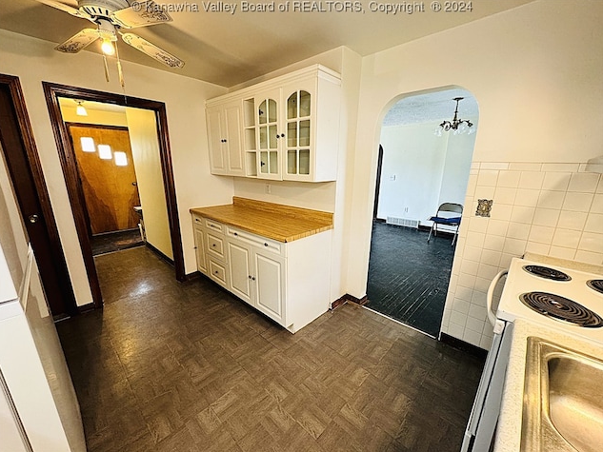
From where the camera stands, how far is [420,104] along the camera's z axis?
12.1 feet

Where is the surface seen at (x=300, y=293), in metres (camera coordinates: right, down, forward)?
(-0.01, 0.58, 2.11)

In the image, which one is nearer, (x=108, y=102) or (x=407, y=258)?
(x=108, y=102)

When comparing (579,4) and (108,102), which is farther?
(108,102)

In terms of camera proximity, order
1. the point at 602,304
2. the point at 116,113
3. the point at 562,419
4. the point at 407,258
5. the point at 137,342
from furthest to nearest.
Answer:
the point at 116,113
the point at 407,258
the point at 137,342
the point at 602,304
the point at 562,419

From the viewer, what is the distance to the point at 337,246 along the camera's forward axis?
2372mm

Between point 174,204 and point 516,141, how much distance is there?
309 centimetres

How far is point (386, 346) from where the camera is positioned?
2004 millimetres

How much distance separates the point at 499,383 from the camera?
0.92m

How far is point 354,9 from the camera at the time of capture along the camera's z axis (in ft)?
4.80

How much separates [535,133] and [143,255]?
184 inches

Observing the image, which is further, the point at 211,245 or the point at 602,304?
the point at 211,245

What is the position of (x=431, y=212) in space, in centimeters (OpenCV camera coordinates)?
(283, -29, 538)

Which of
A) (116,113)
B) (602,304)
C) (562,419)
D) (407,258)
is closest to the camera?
(562,419)

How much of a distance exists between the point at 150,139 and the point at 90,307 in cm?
203

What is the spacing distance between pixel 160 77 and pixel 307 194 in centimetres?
191

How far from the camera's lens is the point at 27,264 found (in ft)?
3.28

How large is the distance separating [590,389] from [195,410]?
1796 millimetres

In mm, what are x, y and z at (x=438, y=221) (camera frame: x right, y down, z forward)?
(2629, -90, 4713)

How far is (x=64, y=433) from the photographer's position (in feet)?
2.78

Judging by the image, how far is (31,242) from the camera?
211 cm

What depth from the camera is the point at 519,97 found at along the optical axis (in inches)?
58.7

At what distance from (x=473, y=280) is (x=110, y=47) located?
9.20 ft
